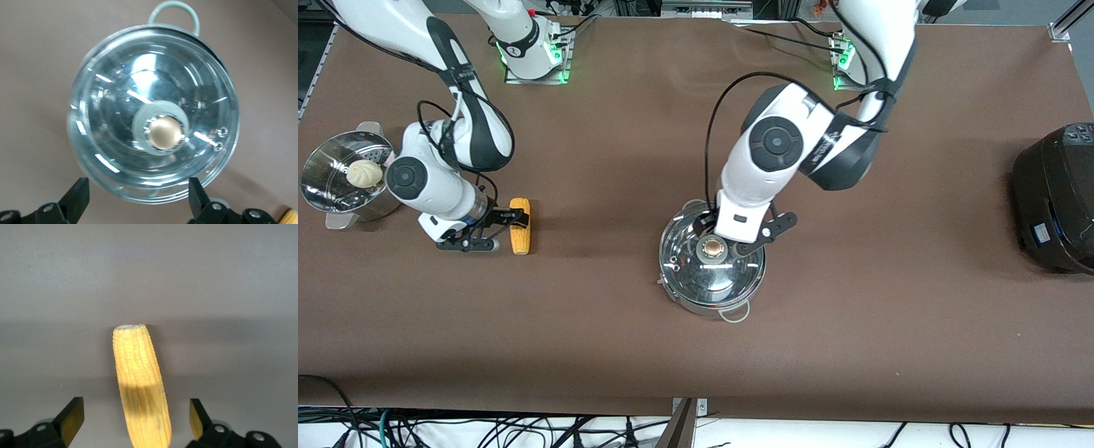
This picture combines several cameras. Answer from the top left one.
What distance is point (250, 15) from the camera at? Tell me briefly.
From the viewpoint of this photo, point (250, 15) is 377 mm away.
Quick one: point (92, 112) nearer the lens than point (152, 142)? Reply YES or NO.
NO.
Calculate the distance from point (250, 15) to the knob located at (163, 132). Tell me briefly.
The distance separating point (250, 15) and the knob located at (163, 132) is roughly 354 mm.
